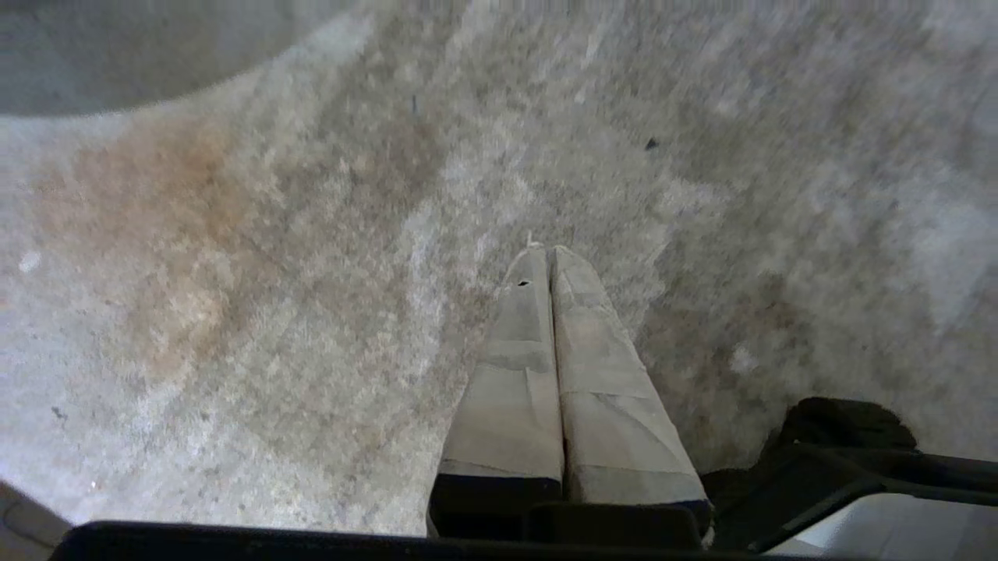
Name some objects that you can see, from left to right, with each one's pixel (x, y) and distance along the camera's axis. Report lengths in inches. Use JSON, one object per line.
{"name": "black plastic object", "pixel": [794, 488], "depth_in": 13.2}
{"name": "black plastic object", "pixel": [822, 421], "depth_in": 19.1}

